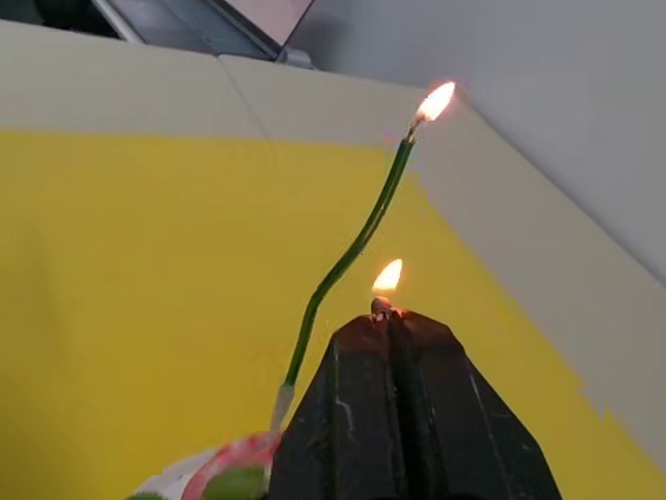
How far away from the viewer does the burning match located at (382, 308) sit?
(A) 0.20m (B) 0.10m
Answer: B
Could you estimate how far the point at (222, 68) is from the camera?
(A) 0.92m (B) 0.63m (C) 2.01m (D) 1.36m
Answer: B
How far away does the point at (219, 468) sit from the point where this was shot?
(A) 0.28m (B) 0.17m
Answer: B
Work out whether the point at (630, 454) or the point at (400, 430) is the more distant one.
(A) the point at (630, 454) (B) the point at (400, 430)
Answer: A
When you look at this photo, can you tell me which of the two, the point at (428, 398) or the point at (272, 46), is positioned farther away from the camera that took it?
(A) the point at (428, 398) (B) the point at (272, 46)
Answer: B
